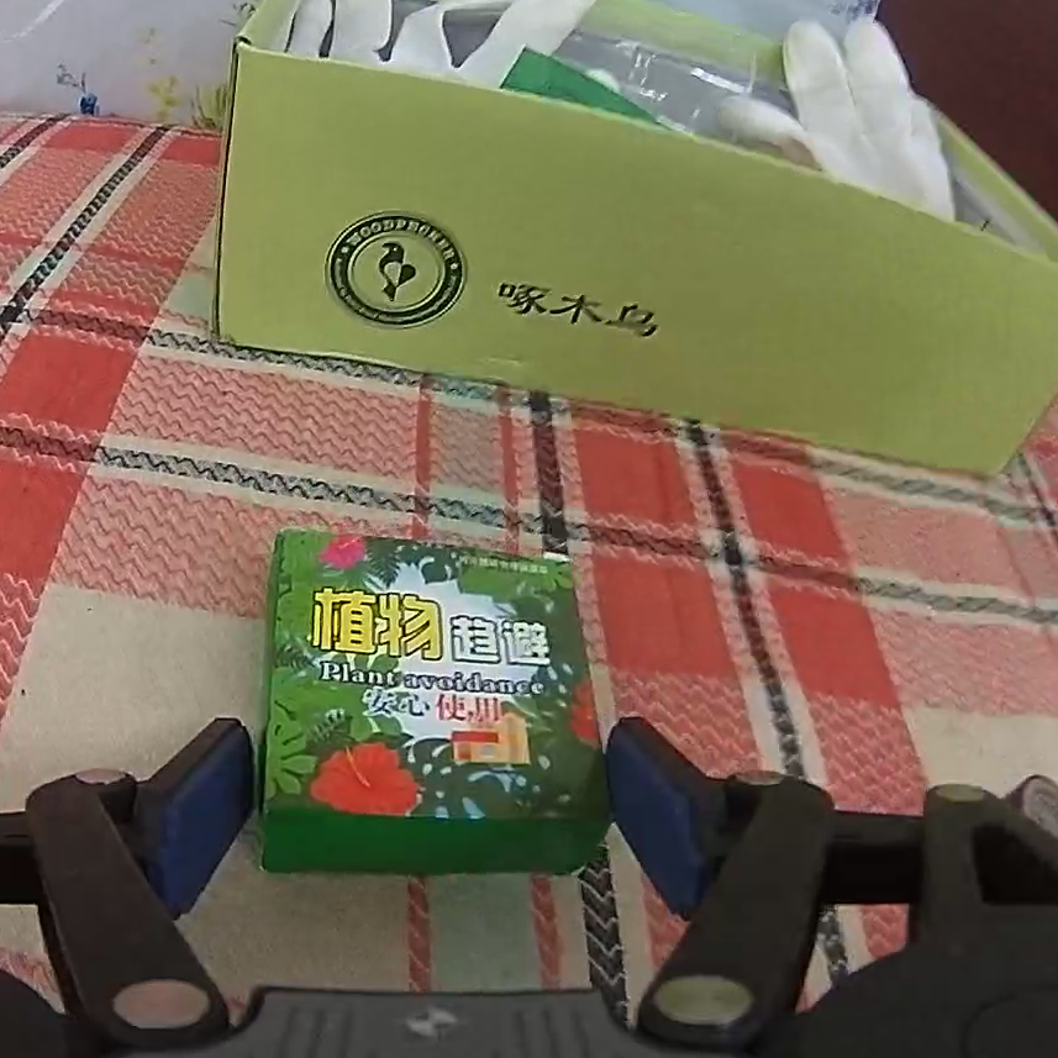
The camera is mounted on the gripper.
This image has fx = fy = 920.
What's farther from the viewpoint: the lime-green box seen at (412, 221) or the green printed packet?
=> the lime-green box
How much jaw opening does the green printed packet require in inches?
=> 2.1 inches
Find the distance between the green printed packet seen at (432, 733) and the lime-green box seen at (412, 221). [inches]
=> 5.3 inches
